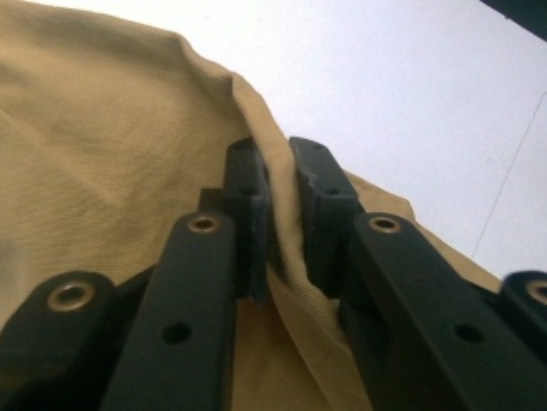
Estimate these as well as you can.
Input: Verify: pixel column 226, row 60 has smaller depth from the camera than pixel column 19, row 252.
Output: no
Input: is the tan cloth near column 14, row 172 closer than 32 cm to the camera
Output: yes
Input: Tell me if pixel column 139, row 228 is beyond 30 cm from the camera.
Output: no
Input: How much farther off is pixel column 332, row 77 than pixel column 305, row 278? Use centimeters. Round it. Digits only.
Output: 15
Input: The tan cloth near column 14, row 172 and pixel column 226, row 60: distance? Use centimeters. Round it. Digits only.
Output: 13
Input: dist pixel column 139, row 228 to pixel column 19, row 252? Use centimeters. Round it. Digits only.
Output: 4
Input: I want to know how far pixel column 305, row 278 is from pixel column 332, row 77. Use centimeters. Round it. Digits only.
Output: 18
